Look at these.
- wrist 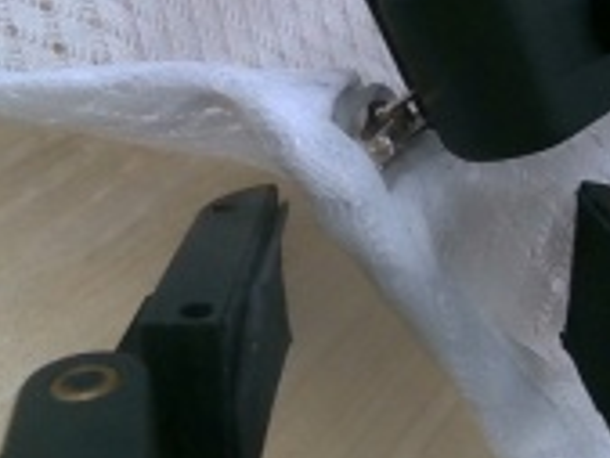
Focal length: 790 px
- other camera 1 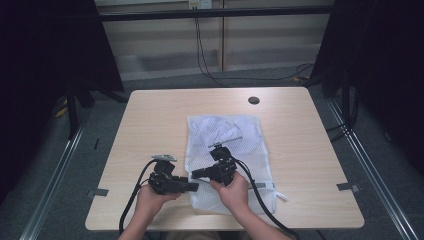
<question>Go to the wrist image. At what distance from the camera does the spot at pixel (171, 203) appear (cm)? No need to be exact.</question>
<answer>14 cm</answer>
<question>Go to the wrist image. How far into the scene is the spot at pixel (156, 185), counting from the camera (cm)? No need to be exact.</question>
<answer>14 cm</answer>
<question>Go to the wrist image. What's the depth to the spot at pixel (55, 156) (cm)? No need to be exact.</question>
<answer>13 cm</answer>
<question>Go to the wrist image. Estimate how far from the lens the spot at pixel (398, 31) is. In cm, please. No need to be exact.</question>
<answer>8 cm</answer>
